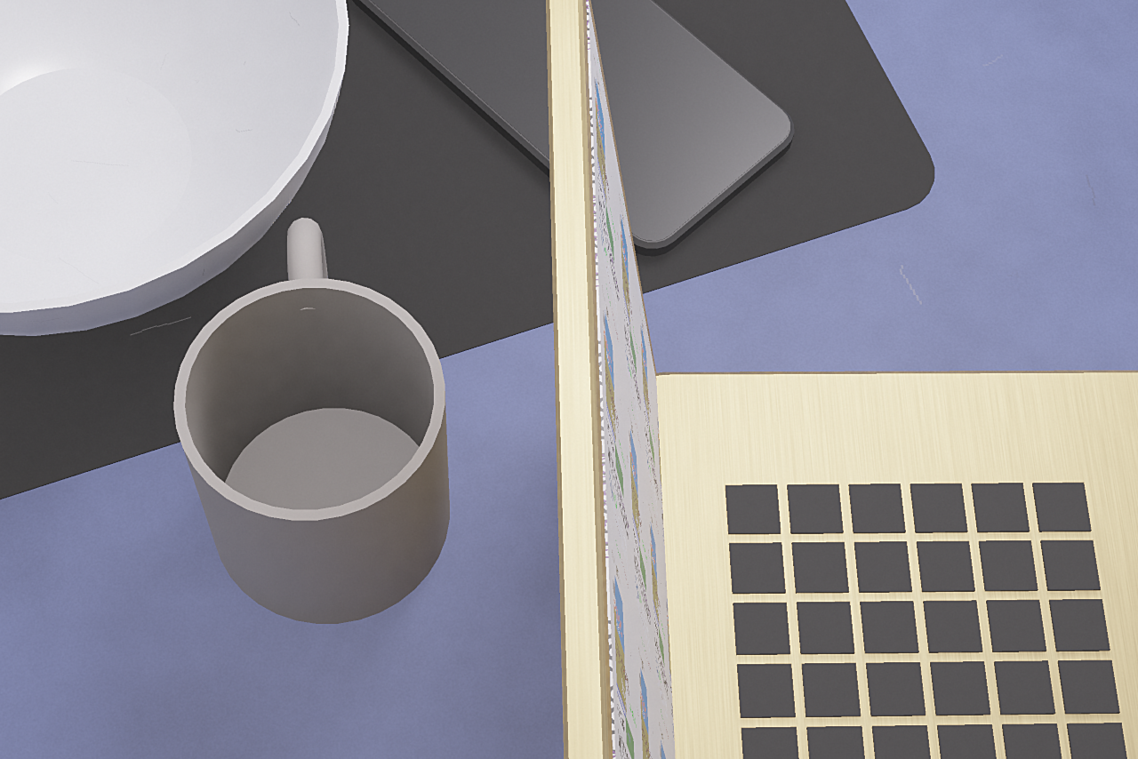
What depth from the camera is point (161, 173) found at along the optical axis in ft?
2.101

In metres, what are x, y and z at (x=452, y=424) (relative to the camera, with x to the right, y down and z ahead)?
(-0.037, 0.014, 0.609)

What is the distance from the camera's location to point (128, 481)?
1.954ft

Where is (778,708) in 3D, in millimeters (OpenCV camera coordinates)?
(61, 95, 558)

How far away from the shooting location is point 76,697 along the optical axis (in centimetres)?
56.5

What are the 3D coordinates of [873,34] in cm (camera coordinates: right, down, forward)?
(10.8, -12.2, 68.3)

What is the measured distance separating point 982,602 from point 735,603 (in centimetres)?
7.4

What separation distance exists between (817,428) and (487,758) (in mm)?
144

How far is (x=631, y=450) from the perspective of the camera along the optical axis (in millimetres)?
455

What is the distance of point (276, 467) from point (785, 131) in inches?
8.11

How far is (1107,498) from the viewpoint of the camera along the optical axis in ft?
1.946

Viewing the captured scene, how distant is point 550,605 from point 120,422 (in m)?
0.147

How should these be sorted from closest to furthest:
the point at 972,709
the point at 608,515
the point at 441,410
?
the point at 608,515
the point at 441,410
the point at 972,709

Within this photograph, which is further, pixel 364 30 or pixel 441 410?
pixel 364 30

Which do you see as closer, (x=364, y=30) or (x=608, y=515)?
(x=608, y=515)

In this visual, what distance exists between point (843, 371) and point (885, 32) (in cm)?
14.3

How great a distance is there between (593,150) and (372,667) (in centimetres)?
22.2

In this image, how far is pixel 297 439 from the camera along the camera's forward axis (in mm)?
599

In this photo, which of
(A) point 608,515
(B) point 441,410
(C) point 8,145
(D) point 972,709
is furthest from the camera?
(C) point 8,145

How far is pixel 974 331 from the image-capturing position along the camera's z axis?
0.631m

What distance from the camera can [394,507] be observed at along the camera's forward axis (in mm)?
519

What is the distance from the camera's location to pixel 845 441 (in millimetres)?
598
